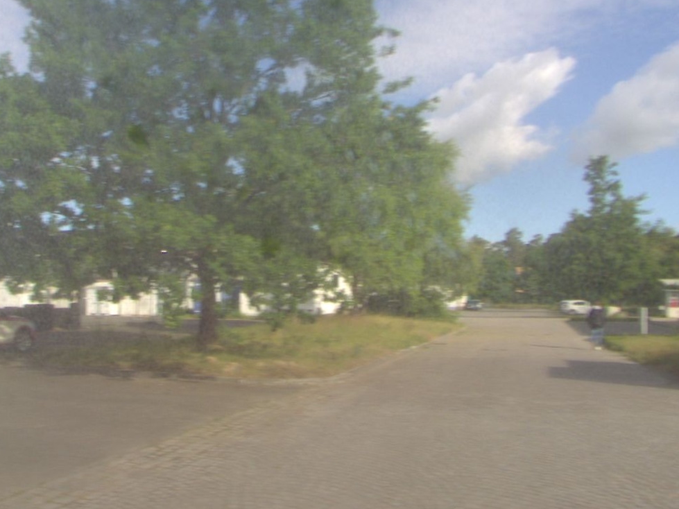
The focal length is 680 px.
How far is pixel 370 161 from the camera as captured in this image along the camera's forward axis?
13.7m

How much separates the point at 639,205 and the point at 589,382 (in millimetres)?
54843

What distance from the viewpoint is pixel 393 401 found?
35.5 ft

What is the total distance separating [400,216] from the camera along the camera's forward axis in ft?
104

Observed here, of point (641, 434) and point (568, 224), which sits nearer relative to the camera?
point (641, 434)

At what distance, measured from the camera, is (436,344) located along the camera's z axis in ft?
87.8

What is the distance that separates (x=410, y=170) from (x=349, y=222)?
5.25 feet

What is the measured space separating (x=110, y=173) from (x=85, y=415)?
668 centimetres

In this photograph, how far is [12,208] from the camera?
11.6 metres

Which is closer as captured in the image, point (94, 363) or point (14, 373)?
point (14, 373)

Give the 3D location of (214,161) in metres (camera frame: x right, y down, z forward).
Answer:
(-2.60, -1.87, 14.05)

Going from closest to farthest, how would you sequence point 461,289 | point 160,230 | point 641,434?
point 641,434
point 160,230
point 461,289

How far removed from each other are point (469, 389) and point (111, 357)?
7436mm

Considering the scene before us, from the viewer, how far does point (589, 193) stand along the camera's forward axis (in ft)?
222

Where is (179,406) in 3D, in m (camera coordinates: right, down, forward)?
(-2.27, 2.08, 9.38)

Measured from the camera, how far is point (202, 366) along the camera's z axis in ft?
43.8

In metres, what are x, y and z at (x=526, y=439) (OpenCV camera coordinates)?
(2.03, 1.99, 7.95)

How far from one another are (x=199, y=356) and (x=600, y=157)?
5790 cm

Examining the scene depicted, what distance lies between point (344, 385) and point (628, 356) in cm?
1188

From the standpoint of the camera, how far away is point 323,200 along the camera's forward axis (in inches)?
565

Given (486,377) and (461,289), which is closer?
(486,377)

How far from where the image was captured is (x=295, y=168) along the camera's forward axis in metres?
11.9

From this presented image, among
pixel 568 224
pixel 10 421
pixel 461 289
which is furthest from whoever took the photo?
pixel 568 224
